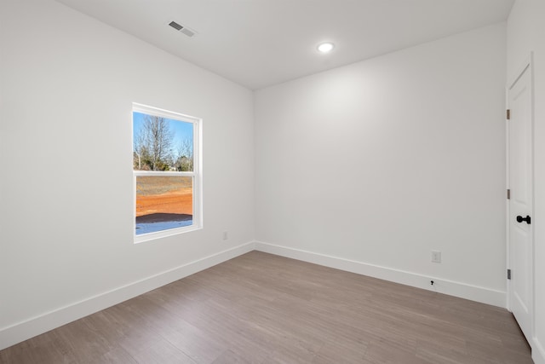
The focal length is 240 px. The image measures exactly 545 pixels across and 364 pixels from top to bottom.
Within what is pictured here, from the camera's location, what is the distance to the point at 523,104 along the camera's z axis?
1937mm

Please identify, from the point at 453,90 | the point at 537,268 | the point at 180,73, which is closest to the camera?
the point at 537,268

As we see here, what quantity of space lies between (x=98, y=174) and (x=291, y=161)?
2556 mm

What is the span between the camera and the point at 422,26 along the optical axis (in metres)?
2.47

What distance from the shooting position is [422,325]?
6.88 ft

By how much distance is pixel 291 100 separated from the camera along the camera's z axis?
3.86 meters

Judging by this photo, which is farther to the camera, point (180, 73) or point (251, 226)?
point (251, 226)

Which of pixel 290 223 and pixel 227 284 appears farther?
pixel 290 223

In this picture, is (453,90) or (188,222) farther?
(188,222)

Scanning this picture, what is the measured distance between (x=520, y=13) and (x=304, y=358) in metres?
3.21

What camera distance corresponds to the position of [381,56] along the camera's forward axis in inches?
120

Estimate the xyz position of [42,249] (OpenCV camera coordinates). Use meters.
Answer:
(-1.98, 0.58, 2.06)

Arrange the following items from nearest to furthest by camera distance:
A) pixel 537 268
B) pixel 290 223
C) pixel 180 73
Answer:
pixel 537 268 < pixel 180 73 < pixel 290 223

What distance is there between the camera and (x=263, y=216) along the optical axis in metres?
4.24

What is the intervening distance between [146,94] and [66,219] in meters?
1.55

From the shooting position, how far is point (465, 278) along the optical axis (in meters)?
2.57

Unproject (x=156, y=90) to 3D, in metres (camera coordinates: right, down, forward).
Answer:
(-1.41, -1.10, 2.89)

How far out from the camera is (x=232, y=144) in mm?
3949

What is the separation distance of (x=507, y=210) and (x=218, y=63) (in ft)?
12.2

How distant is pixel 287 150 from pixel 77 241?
2888 mm

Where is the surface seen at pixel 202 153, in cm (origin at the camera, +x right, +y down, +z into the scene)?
(-102, -42, 346)

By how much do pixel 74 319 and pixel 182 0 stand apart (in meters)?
3.05

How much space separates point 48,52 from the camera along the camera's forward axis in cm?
209
